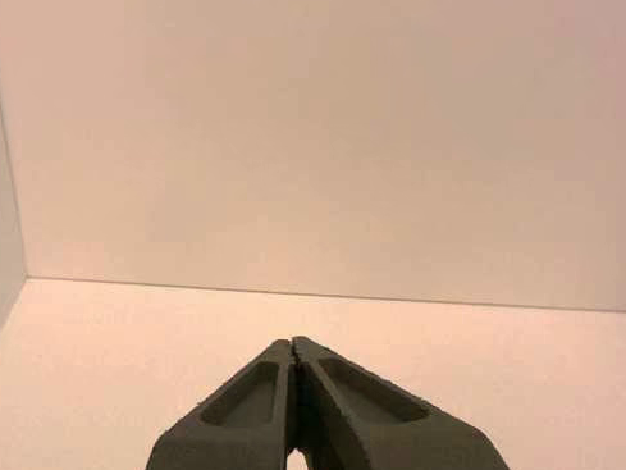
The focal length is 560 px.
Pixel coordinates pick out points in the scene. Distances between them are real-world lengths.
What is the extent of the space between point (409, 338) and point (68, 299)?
41.3 centimetres

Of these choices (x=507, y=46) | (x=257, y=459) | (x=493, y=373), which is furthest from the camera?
(x=493, y=373)

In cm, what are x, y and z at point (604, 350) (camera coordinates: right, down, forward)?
(35.7, 14.3, 71.1)

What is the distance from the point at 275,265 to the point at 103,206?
21.8 centimetres

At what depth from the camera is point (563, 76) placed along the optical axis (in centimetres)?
59.0

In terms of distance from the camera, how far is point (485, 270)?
2.368ft

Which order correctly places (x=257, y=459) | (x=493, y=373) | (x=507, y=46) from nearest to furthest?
(x=257, y=459) → (x=507, y=46) → (x=493, y=373)

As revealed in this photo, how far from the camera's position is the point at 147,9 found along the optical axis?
1.693ft

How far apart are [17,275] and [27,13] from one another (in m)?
0.29

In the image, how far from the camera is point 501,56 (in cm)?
57.3

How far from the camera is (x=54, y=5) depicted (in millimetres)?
506

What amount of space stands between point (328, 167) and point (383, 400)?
0.53 metres

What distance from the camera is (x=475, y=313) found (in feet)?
2.40

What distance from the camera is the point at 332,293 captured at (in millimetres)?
721

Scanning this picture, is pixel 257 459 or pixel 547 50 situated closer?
pixel 257 459

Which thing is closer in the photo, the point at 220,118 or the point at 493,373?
the point at 220,118

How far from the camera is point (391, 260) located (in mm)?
700

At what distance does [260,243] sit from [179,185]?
0.397 feet

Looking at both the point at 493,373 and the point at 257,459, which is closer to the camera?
the point at 257,459

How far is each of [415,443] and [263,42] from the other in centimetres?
51.5

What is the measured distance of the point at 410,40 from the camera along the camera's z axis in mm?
556

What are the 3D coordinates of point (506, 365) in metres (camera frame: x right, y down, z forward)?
(0.223, 0.153, 0.663)

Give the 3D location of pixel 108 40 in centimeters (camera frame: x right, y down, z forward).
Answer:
(-19.8, -18.8, 52.7)
